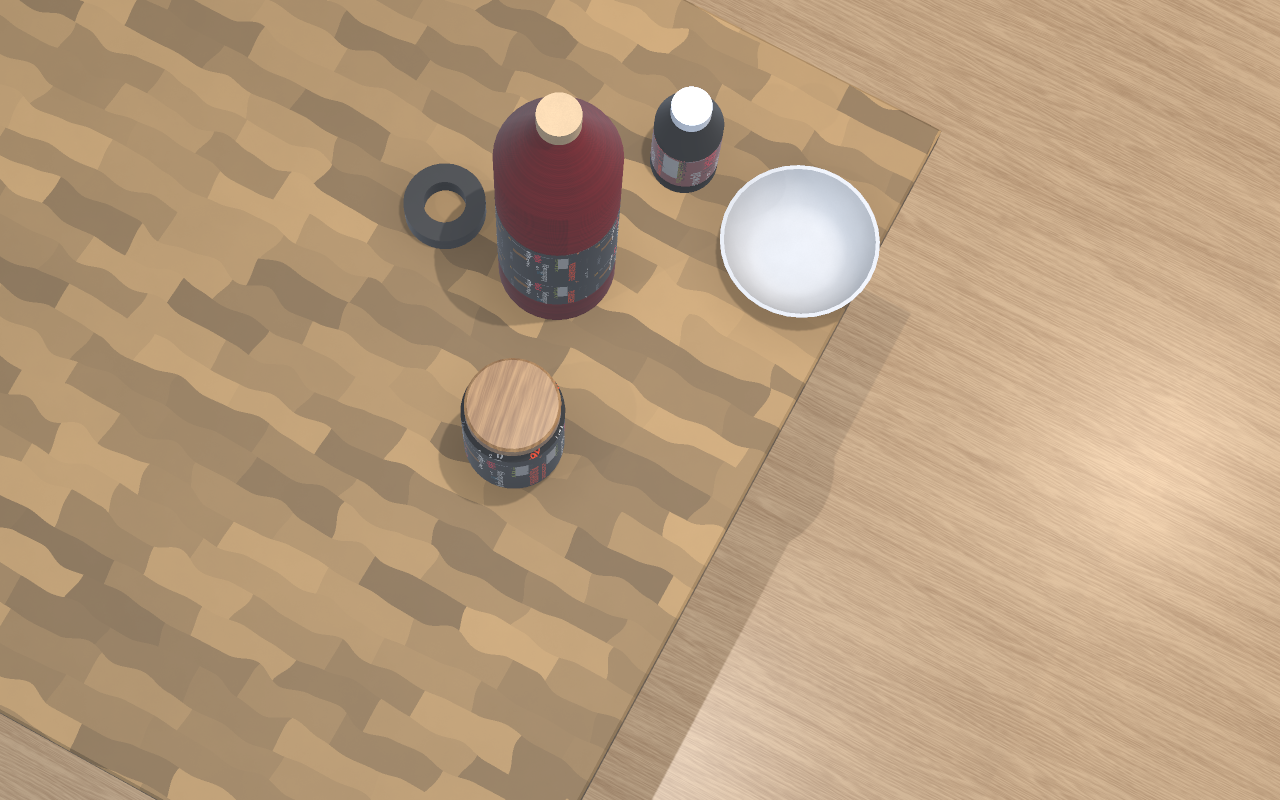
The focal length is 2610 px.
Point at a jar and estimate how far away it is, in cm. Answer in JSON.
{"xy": [513, 423], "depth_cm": 182.2}
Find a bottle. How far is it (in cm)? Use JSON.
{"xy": [557, 205], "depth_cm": 172.1}
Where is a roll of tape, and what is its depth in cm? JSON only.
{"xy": [444, 182], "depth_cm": 196.1}
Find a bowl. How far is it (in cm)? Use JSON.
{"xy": [799, 241], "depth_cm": 197.3}
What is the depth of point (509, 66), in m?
2.006
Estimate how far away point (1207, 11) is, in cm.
286.2
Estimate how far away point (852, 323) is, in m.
2.755
